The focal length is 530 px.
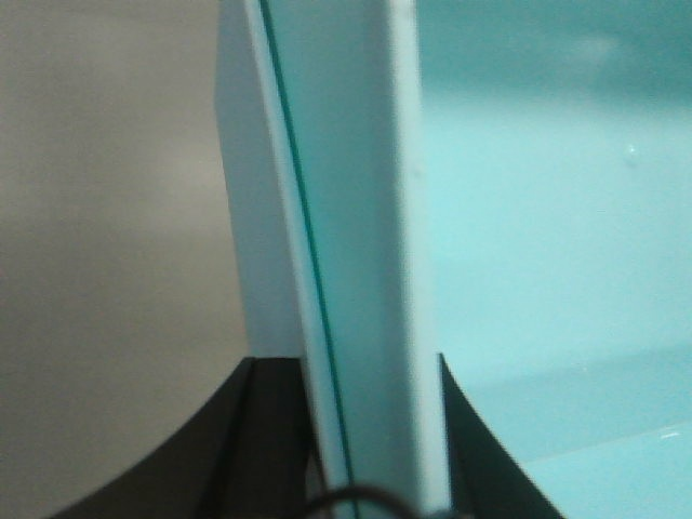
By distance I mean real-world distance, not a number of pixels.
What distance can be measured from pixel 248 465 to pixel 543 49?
0.19 m

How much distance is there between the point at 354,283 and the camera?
8.4 cm

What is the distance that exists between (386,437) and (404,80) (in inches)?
1.90

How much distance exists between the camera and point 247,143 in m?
0.16

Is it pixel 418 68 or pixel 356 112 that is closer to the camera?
pixel 356 112

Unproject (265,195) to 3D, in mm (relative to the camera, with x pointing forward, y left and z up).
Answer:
(136, 17, 10)

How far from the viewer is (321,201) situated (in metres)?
0.10

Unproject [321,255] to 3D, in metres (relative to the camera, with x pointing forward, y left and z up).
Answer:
(0.097, 0.002, -0.004)

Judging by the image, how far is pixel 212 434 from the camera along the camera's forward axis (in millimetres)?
79

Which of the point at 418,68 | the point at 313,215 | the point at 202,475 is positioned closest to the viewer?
the point at 202,475

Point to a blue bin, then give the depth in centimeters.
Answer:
(357,216), 8.2 centimeters

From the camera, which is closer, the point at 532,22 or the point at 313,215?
the point at 313,215

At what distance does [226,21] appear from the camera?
15.5 cm

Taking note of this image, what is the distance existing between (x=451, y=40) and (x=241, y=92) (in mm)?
86

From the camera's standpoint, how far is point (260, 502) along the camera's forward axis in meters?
0.07

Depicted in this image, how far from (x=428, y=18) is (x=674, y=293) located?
0.16 meters

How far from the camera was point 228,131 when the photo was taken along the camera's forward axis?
209mm

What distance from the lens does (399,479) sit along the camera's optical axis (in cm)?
7.3
